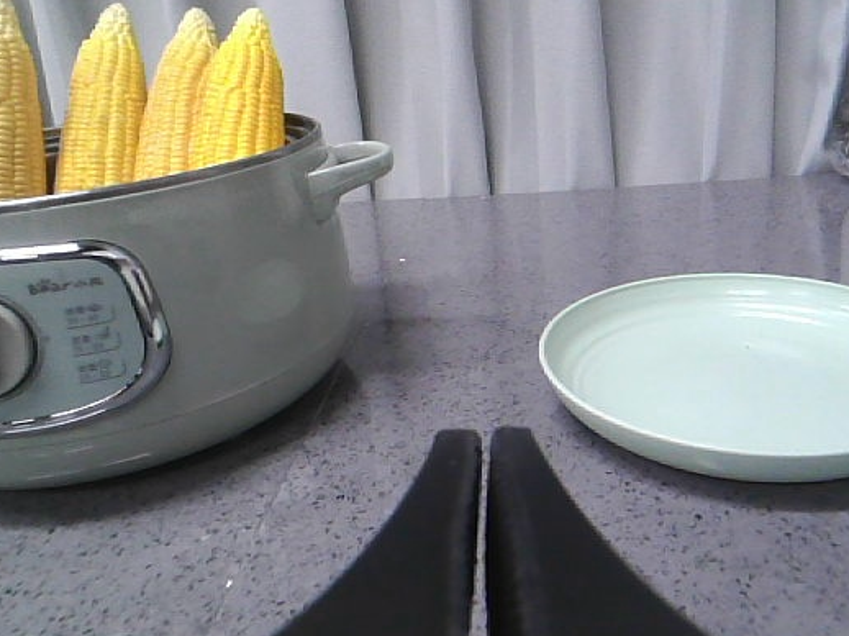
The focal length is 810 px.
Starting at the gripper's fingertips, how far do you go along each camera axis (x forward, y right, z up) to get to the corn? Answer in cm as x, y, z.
(35.2, -21.9, 14.0)
